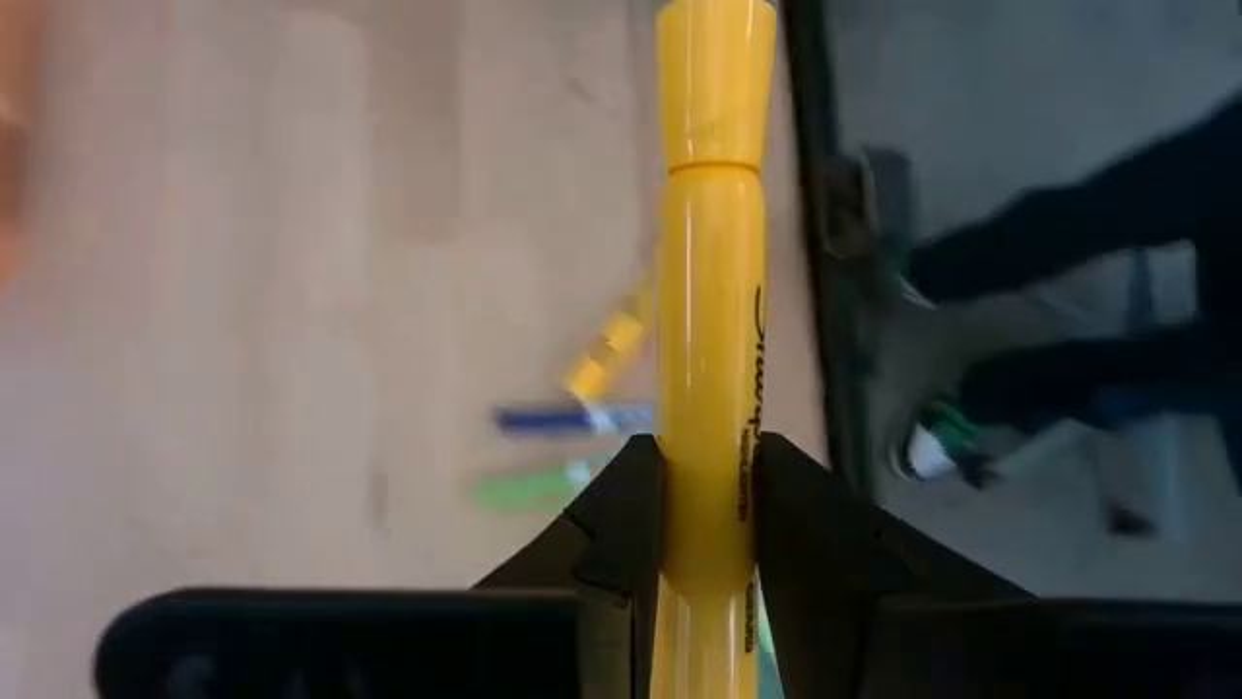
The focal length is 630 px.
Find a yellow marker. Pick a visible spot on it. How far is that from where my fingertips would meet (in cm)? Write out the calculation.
Where the fingertips would meet: at (683, 466), depth ≈ 11.0 cm
Yellow marker: at (713, 32), depth ≈ 8.6 cm
Ahead = object depth - fingertip depth = 8.6 - 11.0 = -2.4 cm
Right of the fingertips ≈ 0.2 cm
Down from the fingertips ≈ -6.4 cm
Distance = sqrt(ahead^2 + right^2 + down^2) = sqrt((-2.4)^2 + 0.2^2 + (-6.4)^2) = 6.8 cm
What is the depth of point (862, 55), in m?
1.36
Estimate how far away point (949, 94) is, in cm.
139.2
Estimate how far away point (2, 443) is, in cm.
27.2
